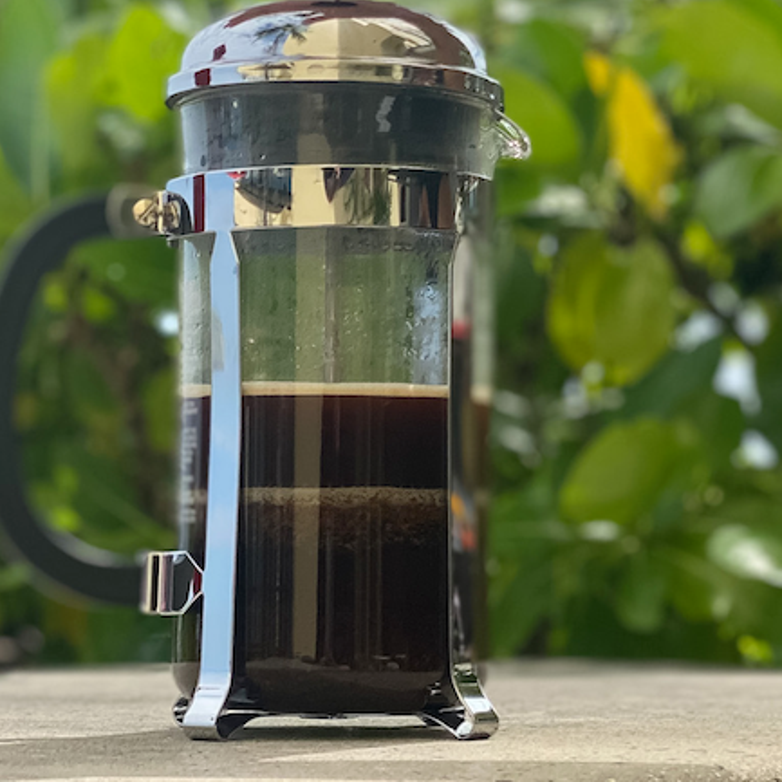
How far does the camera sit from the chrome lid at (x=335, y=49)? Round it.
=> ~87 cm
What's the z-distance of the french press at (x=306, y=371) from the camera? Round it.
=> ~88 cm
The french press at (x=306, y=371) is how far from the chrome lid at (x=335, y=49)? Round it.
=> ~11 cm
